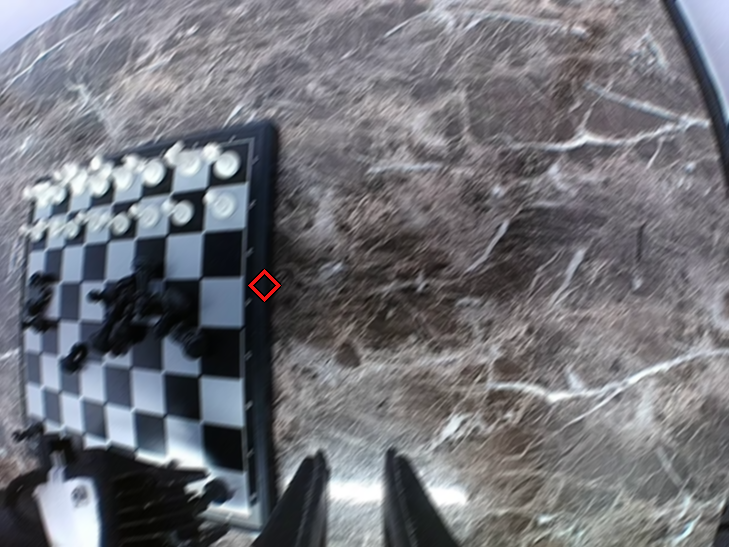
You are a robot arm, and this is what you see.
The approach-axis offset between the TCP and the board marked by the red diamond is 15.2cm.
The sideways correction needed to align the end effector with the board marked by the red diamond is 5.7cm to the left.
